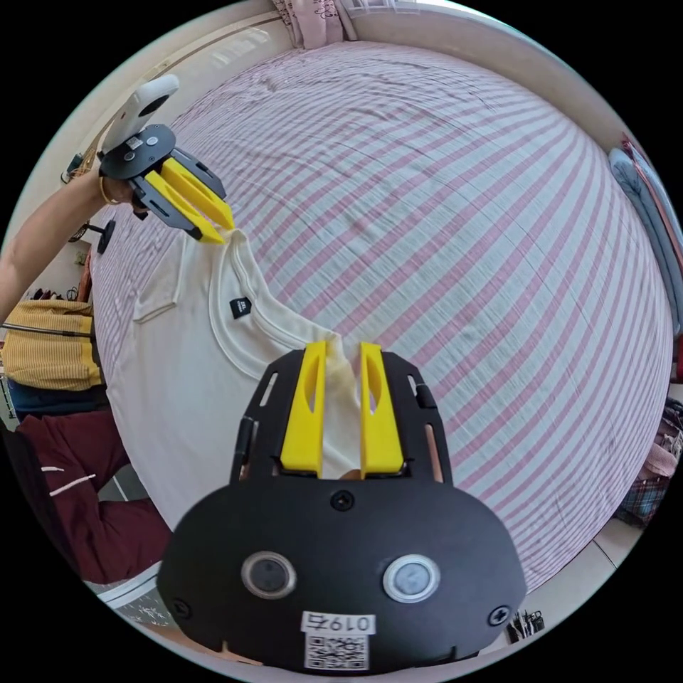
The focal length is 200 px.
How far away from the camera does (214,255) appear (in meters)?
0.283

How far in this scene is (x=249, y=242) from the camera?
278 mm

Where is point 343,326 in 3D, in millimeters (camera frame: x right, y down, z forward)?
(-1, -25, 241)

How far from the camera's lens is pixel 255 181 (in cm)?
29.2

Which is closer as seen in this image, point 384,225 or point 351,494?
point 351,494

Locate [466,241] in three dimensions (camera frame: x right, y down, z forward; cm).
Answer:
(15.7, -13.5, 20.8)

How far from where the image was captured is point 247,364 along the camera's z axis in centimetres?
26.8

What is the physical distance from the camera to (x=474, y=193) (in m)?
0.203

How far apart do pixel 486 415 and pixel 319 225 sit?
0.334m

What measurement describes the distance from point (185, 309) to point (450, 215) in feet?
1.517

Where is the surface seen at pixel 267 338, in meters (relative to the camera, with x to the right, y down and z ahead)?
(-0.105, -0.012, 0.260)

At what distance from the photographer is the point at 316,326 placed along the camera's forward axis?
0.243m

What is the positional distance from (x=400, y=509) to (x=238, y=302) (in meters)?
0.293

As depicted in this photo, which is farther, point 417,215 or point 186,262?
point 186,262

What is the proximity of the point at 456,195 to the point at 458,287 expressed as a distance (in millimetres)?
145

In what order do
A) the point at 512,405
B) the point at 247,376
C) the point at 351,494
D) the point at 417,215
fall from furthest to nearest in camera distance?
the point at 247,376 > the point at 417,215 > the point at 512,405 > the point at 351,494

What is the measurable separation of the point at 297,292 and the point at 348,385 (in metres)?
0.136

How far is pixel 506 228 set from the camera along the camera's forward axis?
0.194 metres

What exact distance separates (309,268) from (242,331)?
0.133m

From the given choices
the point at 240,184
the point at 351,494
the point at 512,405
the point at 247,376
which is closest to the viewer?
the point at 351,494

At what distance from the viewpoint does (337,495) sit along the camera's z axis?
0.047m

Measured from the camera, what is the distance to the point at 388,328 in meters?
0.231

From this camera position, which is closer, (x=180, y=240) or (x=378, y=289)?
(x=378, y=289)
